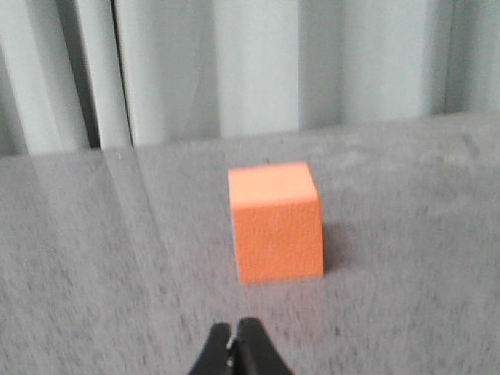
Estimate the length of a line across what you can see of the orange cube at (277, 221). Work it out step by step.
Real size ≈ 5.9 cm
Endpoints: (232, 227), (322, 217)
Size in pixels = √((322 - 232)² + (227 - 217)²) = 91 px
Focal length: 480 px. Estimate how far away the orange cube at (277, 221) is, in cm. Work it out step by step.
Depth = focal length × real size / size in pixels = 480 × 5.9 / 91 = 31.1 cm
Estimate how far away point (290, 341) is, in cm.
28.1
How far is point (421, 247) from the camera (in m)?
0.357
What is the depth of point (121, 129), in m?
0.661
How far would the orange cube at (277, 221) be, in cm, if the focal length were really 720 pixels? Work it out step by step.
Depth = focal length × real size / size in pixels = 720 × 5.9 / 91 = 46.7 cm
